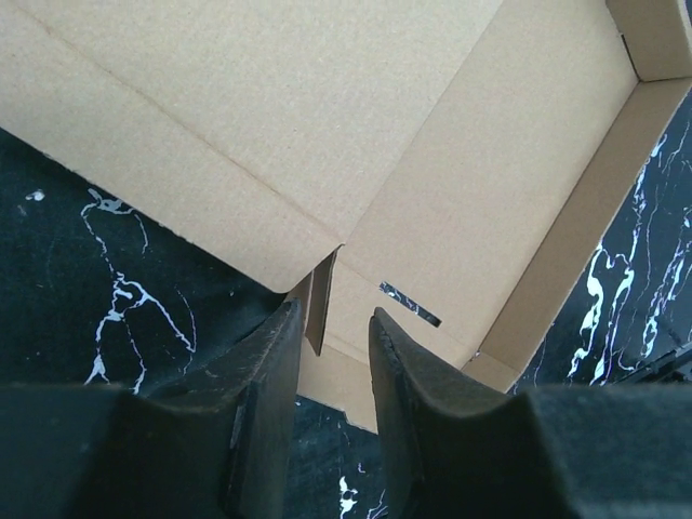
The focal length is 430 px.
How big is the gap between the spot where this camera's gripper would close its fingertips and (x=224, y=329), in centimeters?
4.8

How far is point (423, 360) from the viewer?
0.310 ft

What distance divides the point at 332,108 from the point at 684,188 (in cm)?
34.1

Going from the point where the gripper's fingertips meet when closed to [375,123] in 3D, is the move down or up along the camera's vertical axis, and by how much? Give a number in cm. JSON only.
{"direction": "up", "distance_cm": 6.6}

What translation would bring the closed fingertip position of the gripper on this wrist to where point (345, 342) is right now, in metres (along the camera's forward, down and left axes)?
(0.049, 0.018, -0.005)

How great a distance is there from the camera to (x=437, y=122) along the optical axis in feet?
0.626

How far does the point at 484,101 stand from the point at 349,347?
0.439 ft

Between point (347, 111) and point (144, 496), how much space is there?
0.411 feet

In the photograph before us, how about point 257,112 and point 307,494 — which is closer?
point 257,112

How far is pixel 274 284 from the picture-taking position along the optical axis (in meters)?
0.136

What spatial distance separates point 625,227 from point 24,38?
35.1 cm

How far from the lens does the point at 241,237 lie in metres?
0.130

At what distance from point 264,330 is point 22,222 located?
81 mm

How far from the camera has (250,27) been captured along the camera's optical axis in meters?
0.122

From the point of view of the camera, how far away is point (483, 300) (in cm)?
24.1

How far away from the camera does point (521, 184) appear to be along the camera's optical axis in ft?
0.756

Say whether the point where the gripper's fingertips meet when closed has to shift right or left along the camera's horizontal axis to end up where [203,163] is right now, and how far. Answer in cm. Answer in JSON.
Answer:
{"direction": "left", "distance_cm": 3.7}

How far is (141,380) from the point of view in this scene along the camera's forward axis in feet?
0.514

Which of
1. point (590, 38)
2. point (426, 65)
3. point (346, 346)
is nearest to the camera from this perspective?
point (426, 65)

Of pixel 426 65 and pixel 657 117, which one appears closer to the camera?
pixel 426 65

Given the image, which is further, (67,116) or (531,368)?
(531,368)

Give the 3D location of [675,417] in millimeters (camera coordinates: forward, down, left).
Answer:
(32, 12, -26)

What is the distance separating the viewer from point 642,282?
0.342 meters

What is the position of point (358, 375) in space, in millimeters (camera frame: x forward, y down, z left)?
(196, 52, -9)

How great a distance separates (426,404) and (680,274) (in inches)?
16.84

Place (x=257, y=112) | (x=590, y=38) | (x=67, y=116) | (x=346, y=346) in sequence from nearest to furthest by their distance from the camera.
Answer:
(x=67, y=116)
(x=257, y=112)
(x=346, y=346)
(x=590, y=38)

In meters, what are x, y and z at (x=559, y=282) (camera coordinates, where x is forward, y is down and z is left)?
(0.236, 0.011, -0.124)
